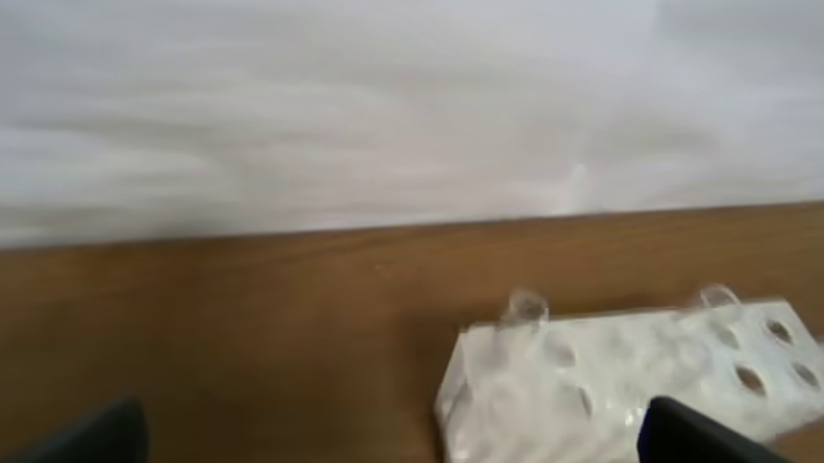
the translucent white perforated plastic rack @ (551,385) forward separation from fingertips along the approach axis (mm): 107
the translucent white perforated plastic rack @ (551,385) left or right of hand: right
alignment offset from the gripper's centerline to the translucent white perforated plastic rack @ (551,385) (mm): 70 to the right, 86 down
